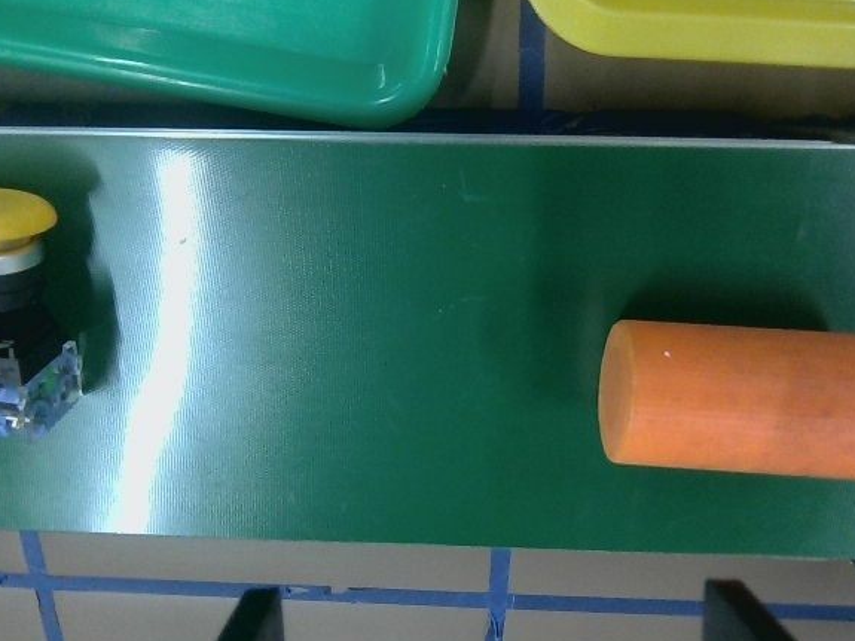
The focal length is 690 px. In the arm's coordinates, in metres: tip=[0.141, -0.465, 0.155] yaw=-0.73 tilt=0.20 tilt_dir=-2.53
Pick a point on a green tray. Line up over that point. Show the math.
Green tray: pixel (339, 58)
Going straight down, the gripper lands at: (482, 434)
Error right in the picture ≈ -0.052 m
Error up in the picture ≈ 0.130 m
Picture right, in the arm's axes = (cos(yaw), sin(yaw)) = (cos(-0.73), sin(-0.73)) = (0.745, -0.667)
Picture up, in the arm's axes = (-sin(yaw), cos(yaw)) = (0.667, 0.745)
Move = error right × picture right + error up × picture up = -0.052 × (0.745, -0.667) + 0.130 × (0.667, 0.745) = (0.048, 0.132) m
Goal = tip + move = (0.141, -0.465) + (0.048, 0.132) = (0.189, -0.333) m
Length of the move = √(0.048² + 0.132²) = 0.140 m
Lined up to begin with (within 0.02 m)? 0.140 ≥ 0.02, so no
